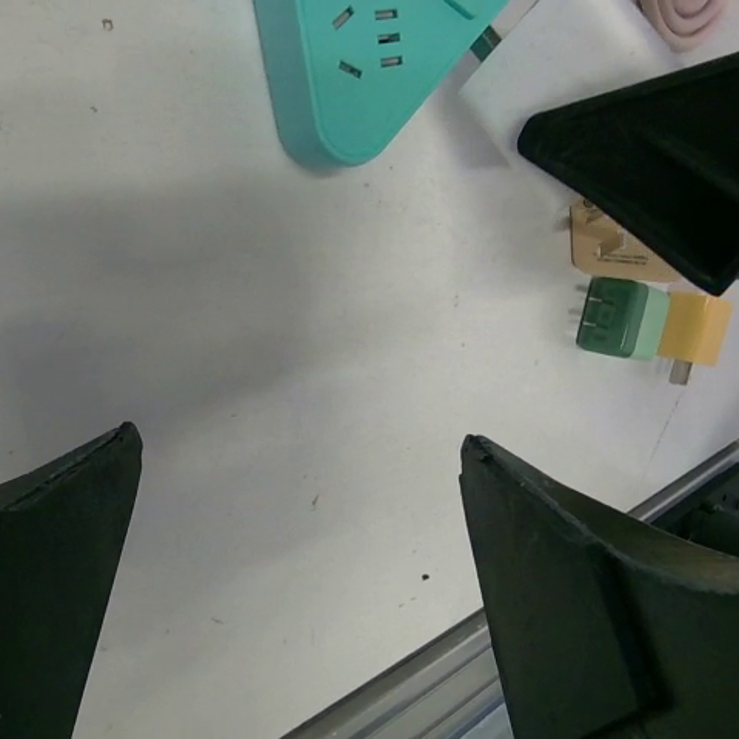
Question: In a depth visualization where nearer surfaces are drawn brighter, which would appear darker, the teal power strip or the green plug?
Answer: the green plug

Question: Does the teal power strip fall short of being as far from the camera as the green plug?
Answer: yes

Question: If the photo were rotated 90 degrees clockwise, would the green plug appear below or above the teal power strip?
Answer: below

Question: Is it wrong to say the green plug isn't to the right of the teal power strip?
Answer: yes

